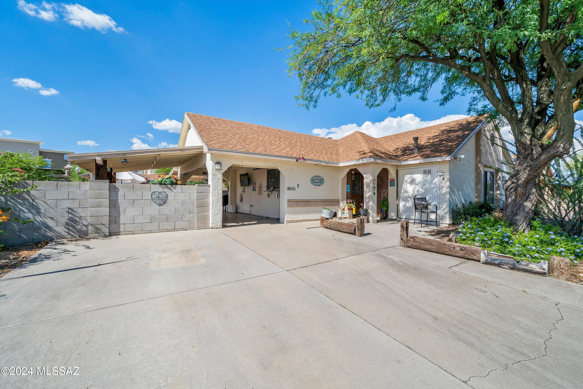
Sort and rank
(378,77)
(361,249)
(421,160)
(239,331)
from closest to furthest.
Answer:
1. (239,331)
2. (361,249)
3. (378,77)
4. (421,160)

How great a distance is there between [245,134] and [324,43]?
5460 millimetres

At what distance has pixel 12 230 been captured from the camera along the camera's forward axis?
232 inches

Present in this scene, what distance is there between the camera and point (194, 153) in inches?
379

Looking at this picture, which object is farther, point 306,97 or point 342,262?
point 306,97

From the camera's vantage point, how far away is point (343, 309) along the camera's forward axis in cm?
306

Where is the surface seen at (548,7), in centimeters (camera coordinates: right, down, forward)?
(518, -377, 457)

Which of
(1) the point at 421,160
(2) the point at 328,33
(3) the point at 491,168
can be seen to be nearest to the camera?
(2) the point at 328,33

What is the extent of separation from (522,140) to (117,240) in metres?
11.5

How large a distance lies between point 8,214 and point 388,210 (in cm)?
1376

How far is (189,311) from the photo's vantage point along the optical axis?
2.99m

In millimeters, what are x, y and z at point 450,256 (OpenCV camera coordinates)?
(3762, 1464, 5363)

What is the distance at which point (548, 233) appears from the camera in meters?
5.39

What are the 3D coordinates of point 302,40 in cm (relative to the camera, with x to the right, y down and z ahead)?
(36, -510, 752)

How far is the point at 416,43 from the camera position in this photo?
6.43 m

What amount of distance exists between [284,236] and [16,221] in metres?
7.21

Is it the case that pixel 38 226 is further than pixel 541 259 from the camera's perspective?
Yes

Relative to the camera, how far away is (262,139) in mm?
11453

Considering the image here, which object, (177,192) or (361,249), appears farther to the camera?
(177,192)

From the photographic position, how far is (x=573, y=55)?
6.39m

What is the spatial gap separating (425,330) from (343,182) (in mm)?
10381

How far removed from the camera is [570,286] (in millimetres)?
3797

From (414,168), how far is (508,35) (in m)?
7.29
